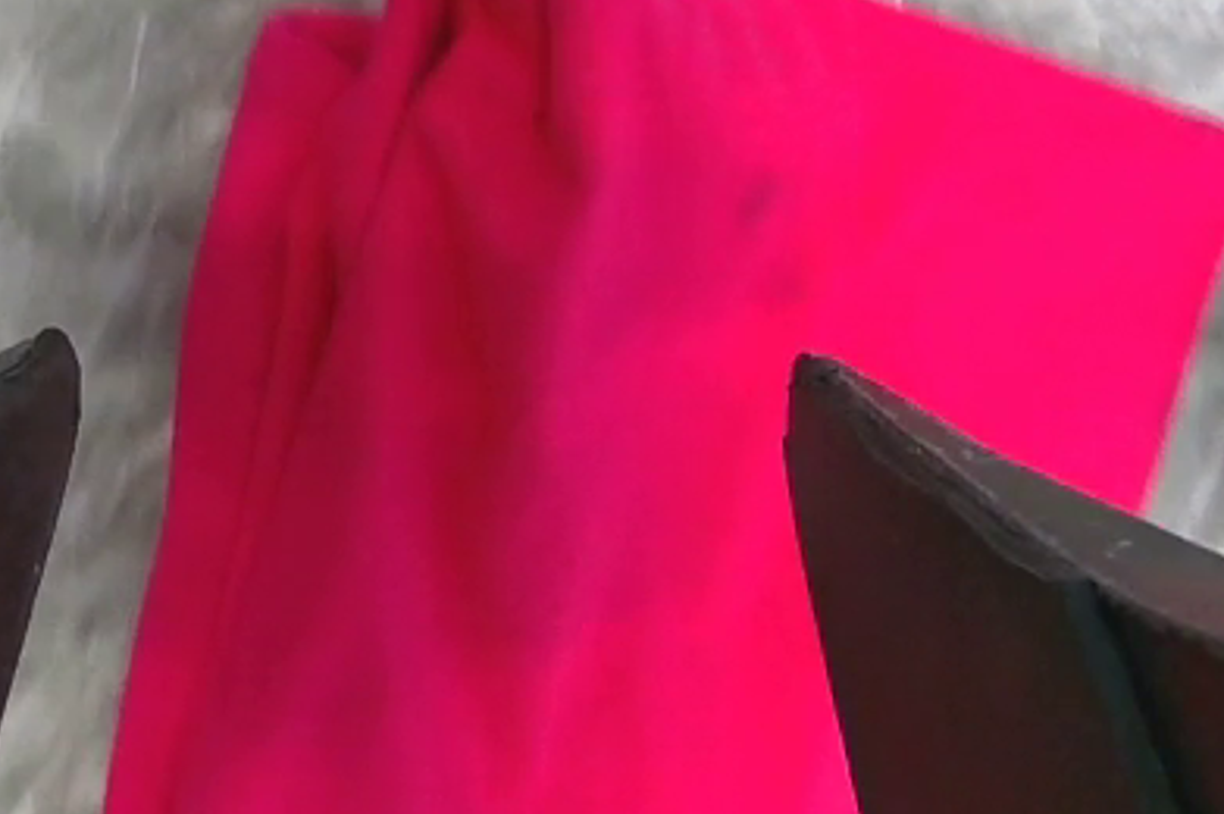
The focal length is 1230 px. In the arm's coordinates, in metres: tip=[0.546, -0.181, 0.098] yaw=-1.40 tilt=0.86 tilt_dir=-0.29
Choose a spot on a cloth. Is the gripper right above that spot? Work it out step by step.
Cloth: at (477, 705)
Going straight down, the gripper lands at: (263, 284)
Offset right in the image ≈ 0.029 m
Offset up in the image ≈ -0.072 m
Image right, in the arm's axes = (cos(yaw), sin(yaw)) = (cos(-1.40), sin(-1.40)) = (0.170, -0.985)
Image up, in the arm's axes = (-sin(yaw), cos(yaw)) = (0.985, 0.170)
Move = offset right × image right + offset up × image up = 0.029 × (0.170, -0.985) + (-0.072) × (0.985, 0.170) = (-0.066, -0.041) m
Target = tip + move = (0.546, -0.181) + (-0.066, -0.041) = (0.480, -0.222) m
Length of the move = √((-0.066)² + (-0.041)²) = 0.078 m
Lined up (within 0.02 m)? 0.078 ≥ 0.02, so no
